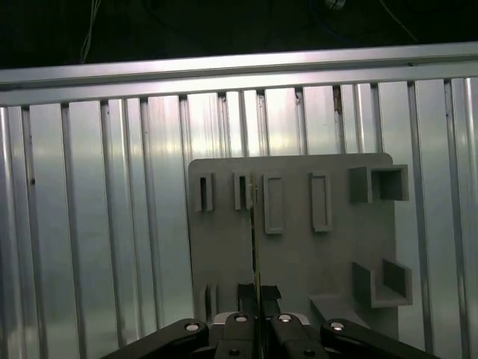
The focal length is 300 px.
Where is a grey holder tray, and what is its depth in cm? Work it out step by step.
Location: (326, 217)
Opposite edges: (191, 251), (394, 244)
Apparent size = √((394 − 191)² + (251 − 244)²) = 203 px
Actual size ≈ 20.5 cm
Distance from the camera = focal length × actual size / apparent size = 300 × 20.5 / 203 = 30.3 cm
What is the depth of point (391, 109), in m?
0.308
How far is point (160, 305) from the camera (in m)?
0.300
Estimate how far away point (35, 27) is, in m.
1.093
